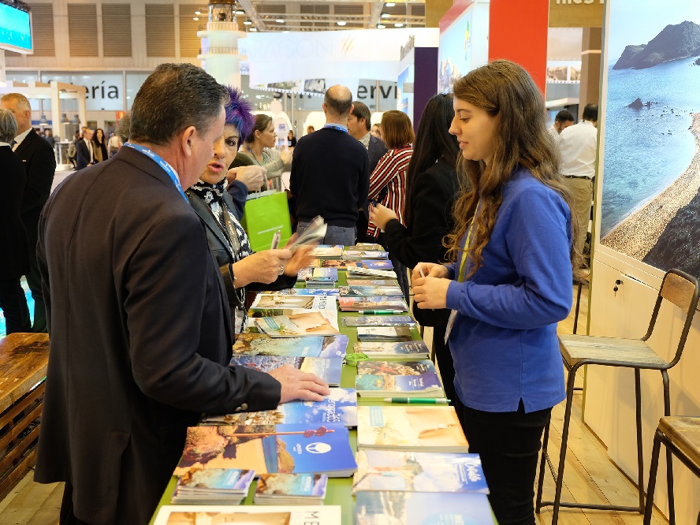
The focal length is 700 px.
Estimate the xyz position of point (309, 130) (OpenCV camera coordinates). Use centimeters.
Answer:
(-78, -253, 1330)

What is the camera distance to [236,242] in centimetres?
226

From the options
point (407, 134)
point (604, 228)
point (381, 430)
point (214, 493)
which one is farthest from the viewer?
point (407, 134)

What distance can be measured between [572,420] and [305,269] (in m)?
1.85

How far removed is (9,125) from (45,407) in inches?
136

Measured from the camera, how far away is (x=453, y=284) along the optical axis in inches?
67.3

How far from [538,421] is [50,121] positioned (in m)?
22.8

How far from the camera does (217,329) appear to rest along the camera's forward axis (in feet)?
4.53

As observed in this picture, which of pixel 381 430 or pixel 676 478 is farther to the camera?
pixel 676 478

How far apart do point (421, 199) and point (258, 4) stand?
19147 mm

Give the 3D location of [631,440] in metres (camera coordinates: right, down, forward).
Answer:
(1.28, 0.81, 3.16)

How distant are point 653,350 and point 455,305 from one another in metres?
1.57

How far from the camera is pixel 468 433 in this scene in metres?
1.78

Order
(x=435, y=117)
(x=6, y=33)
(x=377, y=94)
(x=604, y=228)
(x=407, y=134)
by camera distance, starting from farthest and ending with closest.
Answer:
1. (x=377, y=94)
2. (x=6, y=33)
3. (x=407, y=134)
4. (x=604, y=228)
5. (x=435, y=117)

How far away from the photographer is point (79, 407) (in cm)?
134

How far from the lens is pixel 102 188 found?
127 centimetres

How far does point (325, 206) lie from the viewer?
464cm

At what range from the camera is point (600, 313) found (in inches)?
140

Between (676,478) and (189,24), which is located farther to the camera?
(189,24)

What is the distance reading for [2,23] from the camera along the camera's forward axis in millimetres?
10182

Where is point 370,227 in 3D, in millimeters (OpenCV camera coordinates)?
(148, -258, 5121)

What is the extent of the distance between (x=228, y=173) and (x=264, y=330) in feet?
4.66
